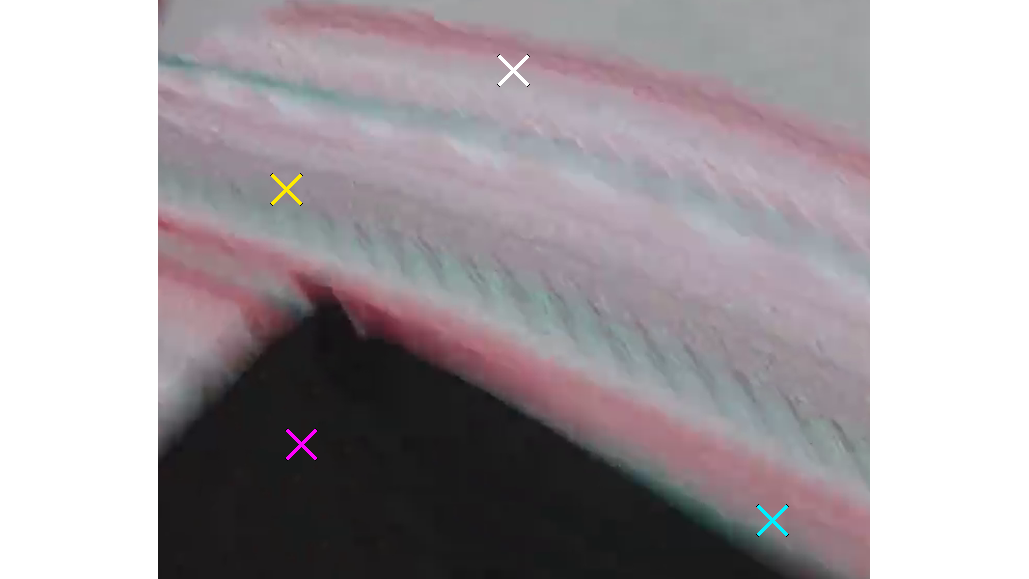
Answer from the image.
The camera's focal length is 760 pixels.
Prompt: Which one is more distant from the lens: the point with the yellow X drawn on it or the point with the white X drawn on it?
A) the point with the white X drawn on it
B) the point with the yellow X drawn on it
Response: A) the point with the white X drawn on it

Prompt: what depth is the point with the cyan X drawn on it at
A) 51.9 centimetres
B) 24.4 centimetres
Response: B) 24.4 centimetres

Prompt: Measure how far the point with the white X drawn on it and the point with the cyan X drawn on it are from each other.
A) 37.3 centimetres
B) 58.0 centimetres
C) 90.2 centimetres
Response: A) 37.3 centimetres

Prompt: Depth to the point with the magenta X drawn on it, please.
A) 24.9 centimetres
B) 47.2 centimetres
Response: A) 24.9 centimetres

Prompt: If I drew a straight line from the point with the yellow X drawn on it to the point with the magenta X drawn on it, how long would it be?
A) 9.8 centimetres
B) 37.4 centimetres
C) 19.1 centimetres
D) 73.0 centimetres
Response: C) 19.1 centimetres

